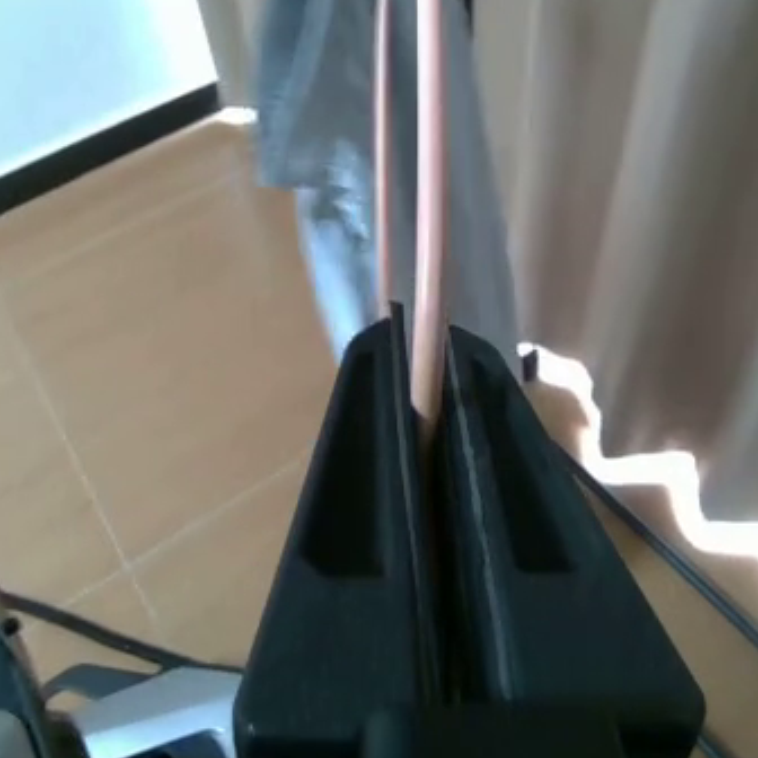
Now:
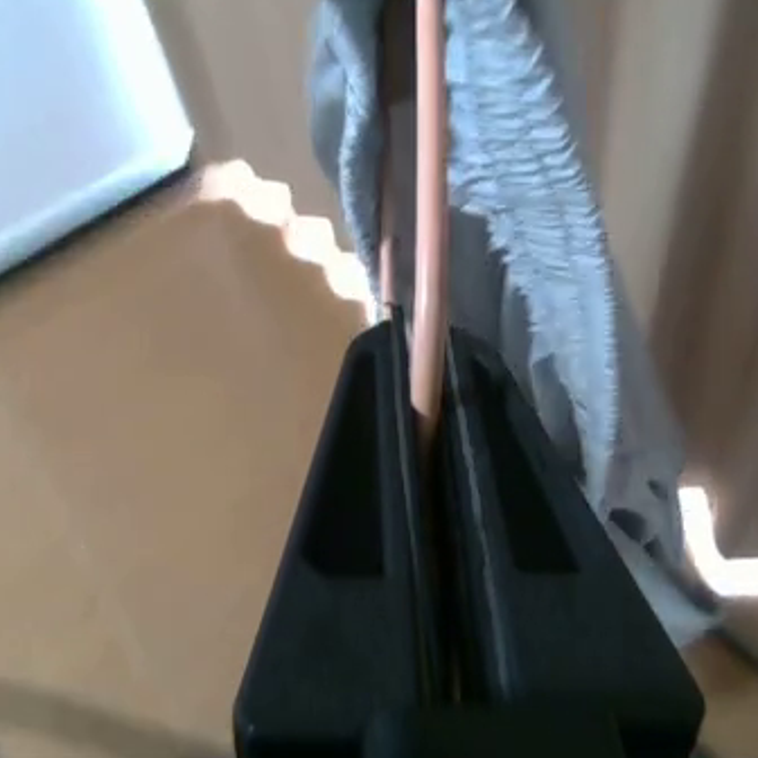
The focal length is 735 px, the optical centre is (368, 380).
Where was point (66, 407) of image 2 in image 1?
[68, 320]
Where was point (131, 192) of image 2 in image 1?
[145, 121]
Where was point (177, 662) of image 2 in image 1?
[159, 572]
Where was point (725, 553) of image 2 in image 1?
[707, 516]
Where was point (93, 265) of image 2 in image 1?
[106, 184]
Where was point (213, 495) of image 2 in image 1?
[208, 416]
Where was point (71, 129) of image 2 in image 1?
[95, 44]
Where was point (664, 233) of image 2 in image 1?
[688, 180]
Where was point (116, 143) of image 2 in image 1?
[139, 63]
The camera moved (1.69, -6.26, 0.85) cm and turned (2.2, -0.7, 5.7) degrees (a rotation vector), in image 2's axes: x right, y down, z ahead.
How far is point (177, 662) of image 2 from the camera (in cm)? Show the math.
Same point in image 1: (159, 572)
Lens distortion: small
Corrected for the turn = (159, 572) rotated by (-2.2, 0.7, -5.7) degrees = (188, 621)
Parallax in y = 621 - 662 = -41 px
Pixels from centre = 621 - 380 = 241 px
Depth = (focal length * move down - pixels from centre * move ahead) / parallax = (735 * (-6.26) - 241 * 0.85) / (-41) = (-4601.1 - 204.85) / (-41) = -4805.95 / (-41) = 117.2 cm
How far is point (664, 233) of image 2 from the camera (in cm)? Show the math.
Same point in image 1: (688, 180)
Lens distortion: small
Corrected for the turn = (688, 180) rotated by (-2.2, 0.7, -5.7) degrees = (675, 178)
Parallax in y = 178 - 233 = -55 px
Pixels from centre = 178 - 380 = -202 px
Depth = (focal length * move down - pixels from centre * move ahead) / parallax = (735 * (-6.26) - (-202) * 0.85) / (-55) = (-4601.1 - (-171.7)) / (-55) = -4429.4 / (-55) = 80.5 cm
